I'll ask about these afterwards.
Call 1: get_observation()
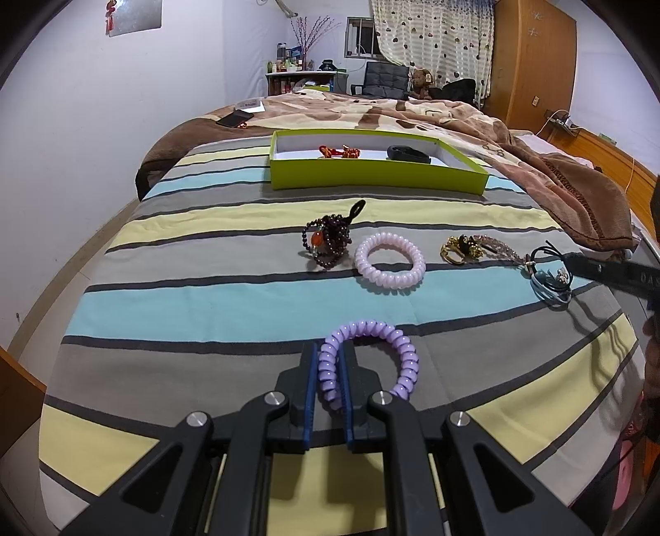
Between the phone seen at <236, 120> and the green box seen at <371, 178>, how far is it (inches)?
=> 30.1in
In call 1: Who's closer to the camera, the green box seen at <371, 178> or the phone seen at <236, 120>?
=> the green box
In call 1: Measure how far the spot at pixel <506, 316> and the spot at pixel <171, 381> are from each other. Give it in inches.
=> 8.5in
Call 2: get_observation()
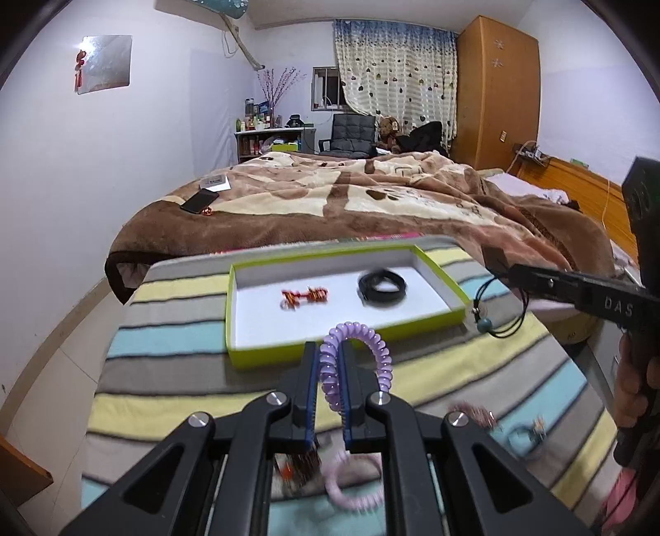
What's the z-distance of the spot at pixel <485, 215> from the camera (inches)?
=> 32.9in
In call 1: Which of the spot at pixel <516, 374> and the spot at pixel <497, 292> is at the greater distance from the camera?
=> the spot at pixel <497, 292>
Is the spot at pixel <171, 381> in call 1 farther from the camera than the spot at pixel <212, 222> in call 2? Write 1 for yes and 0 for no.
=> 0
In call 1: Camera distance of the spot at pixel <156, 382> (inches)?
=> 4.2in
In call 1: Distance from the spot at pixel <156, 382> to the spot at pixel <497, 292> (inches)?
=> 9.3in
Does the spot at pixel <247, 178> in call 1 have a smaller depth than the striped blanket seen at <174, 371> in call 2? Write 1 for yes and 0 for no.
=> 0
